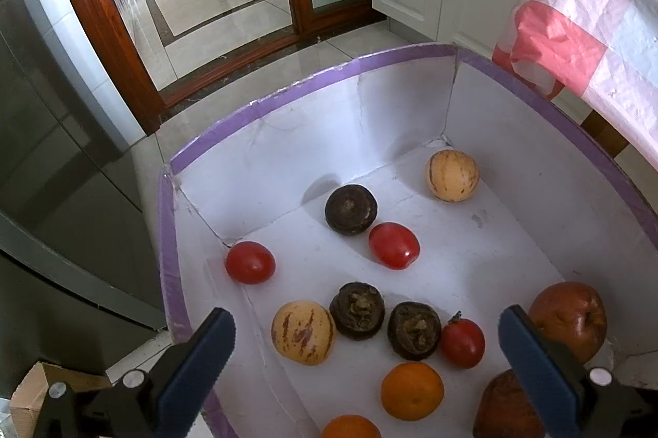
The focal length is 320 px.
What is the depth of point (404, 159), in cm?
31.0
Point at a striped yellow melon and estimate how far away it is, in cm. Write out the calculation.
Location: (302, 332)
Endpoints: (272, 321), (333, 341)
Apparent span = √((333 − 272)² + (341 − 321)²) = 64 px
True span ≈ 4.3 cm
Distance from the camera = focal length × true span / apparent span = 320 × 4.3 / 64 = 21.5 cm
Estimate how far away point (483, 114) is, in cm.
25.3
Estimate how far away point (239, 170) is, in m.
0.22
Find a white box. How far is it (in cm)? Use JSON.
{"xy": [286, 149], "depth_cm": 23.2}
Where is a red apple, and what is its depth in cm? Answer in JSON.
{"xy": [569, 321], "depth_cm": 17.8}
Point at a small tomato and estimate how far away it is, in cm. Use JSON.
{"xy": [462, 342], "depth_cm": 20.4}
